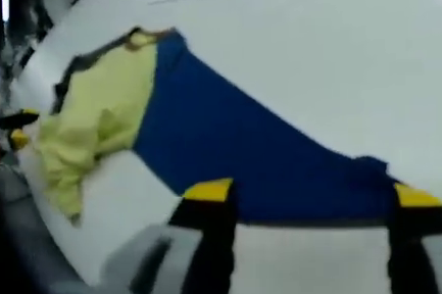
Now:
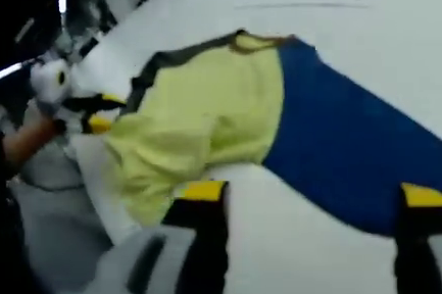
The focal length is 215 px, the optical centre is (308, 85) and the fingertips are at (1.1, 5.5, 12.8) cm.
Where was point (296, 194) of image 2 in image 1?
[155, 177]
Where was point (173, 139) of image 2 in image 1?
[73, 134]
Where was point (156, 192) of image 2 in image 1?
[67, 183]
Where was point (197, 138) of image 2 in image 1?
[87, 131]
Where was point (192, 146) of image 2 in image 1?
[85, 139]
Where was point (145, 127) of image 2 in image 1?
[58, 127]
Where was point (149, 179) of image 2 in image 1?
[62, 172]
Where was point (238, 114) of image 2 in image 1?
[117, 107]
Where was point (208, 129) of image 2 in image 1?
[94, 122]
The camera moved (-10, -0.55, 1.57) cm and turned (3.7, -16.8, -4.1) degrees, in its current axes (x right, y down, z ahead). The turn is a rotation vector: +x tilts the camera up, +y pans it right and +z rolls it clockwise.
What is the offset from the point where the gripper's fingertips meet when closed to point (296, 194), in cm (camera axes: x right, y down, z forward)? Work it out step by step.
Match in image 1: (155, 177)
Lens distortion: too large to triangulate
Estimated depth: about 17.7 cm
Right of the camera: about -1.1 cm
Down from the camera: about 9.9 cm
From the fingertips = (right, down, depth) - fingertips = (-1.1, 9.9, 17.7) - (1.1, 5.5, 12.8) = (-2.2, 4.4, 4.9) cm
Between the fingers? no
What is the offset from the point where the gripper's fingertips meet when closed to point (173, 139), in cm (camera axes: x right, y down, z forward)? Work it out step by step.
Match in image 1: (73, 134)
Lens distortion: too large to triangulate
Estimated depth: about 19.1 cm
Right of the camera: about -14.4 cm
Down from the camera: about 5.7 cm
From the fingertips = (right, down, depth) - fingertips = (-14.4, 5.7, 19.1) - (1.1, 5.5, 12.8) = (-15.5, 0.2, 6.3) cm
Between the fingers? no
